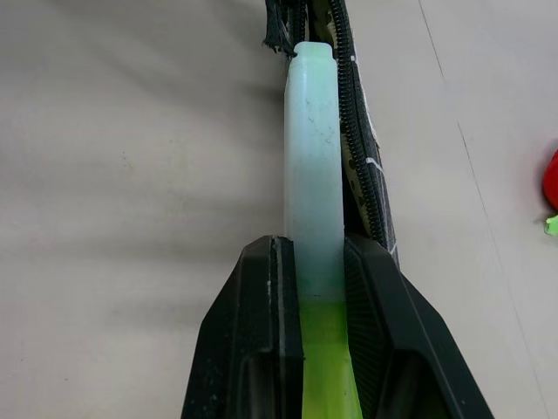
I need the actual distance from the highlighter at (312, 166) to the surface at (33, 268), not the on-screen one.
About 144 mm.
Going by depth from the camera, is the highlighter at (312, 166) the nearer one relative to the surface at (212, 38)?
Yes.
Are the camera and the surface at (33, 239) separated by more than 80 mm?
Yes.
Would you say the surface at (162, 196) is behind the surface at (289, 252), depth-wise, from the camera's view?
Yes.
